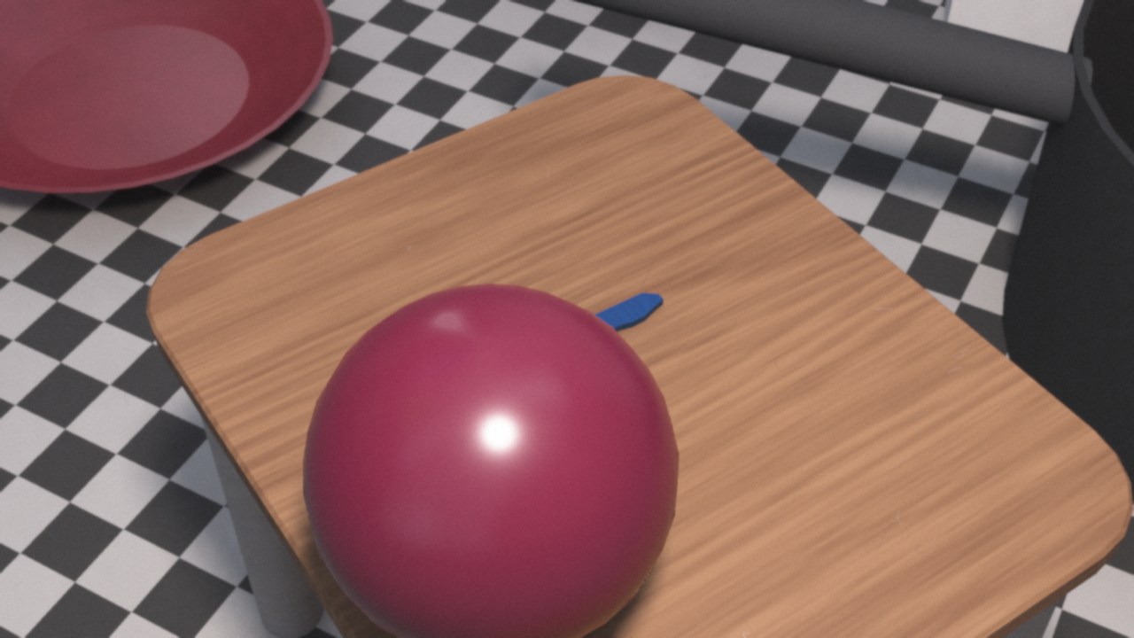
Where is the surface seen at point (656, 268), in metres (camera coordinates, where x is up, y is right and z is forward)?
(0.012, 0.021, 0.338)

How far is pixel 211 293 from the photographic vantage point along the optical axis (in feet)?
1.092

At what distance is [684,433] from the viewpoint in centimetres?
30.3

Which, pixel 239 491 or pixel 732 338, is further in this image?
pixel 239 491

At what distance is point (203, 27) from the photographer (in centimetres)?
63.8

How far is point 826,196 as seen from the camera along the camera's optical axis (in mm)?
564

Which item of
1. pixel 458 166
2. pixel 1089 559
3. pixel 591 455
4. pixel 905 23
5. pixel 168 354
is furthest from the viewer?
pixel 905 23

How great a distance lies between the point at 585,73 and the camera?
2.038 ft

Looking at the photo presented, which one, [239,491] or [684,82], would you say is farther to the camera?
[684,82]

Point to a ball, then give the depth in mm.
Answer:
(491, 468), 221 mm

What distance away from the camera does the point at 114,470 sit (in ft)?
1.544

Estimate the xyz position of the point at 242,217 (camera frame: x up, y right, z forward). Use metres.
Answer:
(0.040, -0.127, 0.557)

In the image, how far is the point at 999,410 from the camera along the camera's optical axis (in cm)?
30.7

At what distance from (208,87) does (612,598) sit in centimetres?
43.1

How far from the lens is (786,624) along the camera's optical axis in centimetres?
27.0

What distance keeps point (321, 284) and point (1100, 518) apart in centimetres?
17.9

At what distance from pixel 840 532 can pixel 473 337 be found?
0.097 m

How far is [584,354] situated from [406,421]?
3.2cm
